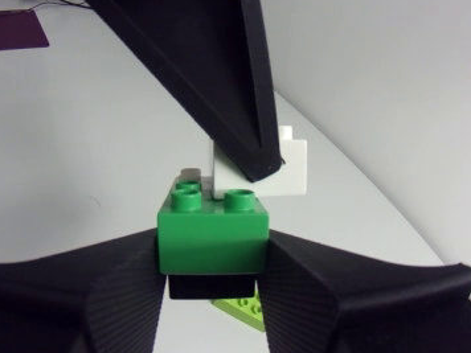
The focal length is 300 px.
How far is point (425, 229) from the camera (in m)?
0.542
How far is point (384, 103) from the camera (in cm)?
58.1
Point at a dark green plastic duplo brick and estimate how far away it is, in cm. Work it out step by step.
Position in the image: (211, 234)
Edge pixels: (158, 228), (267, 228)
Size in pixels = 267 - 158 = 109 px
Actual size ≈ 3.1 cm
Distance = focal length * actual size / size in pixels = 300 * 3.1 / 109 = 8.5 cm
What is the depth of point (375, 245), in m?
0.446
